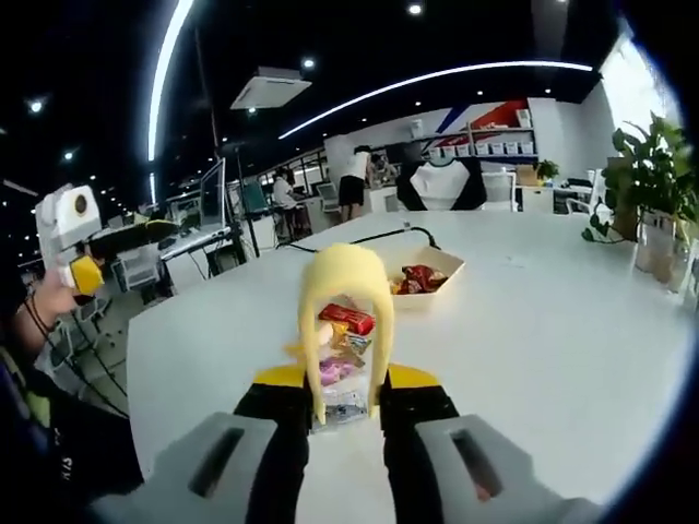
Length of the straight line joining the spot at column 332, row 183 and the spot at column 533, row 195? In m, please. Just the number.
Answer: 3.10
At what distance from the camera does the spot at column 296, row 150 appear? In m, please. Just the number.
Answer: 5.45
For this image, determine the depth of the spot at column 480, row 157. In m, please. Just the number.
Answer: 3.68
